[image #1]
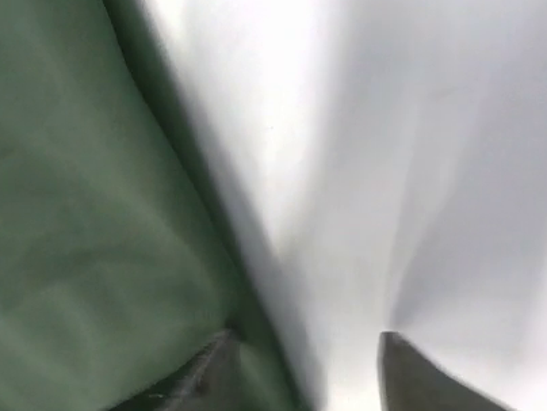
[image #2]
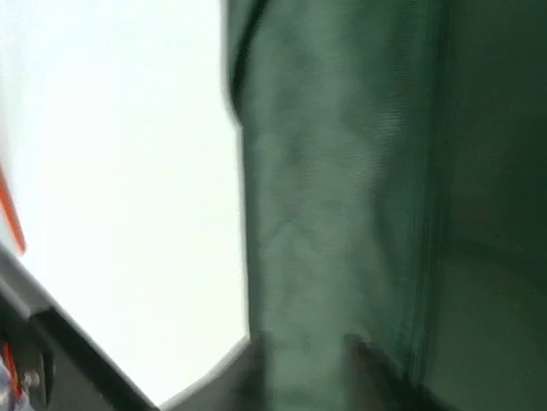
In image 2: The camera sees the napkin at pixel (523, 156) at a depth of 15.3 cm.
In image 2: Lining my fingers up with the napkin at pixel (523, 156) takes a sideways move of 6.2 cm right.
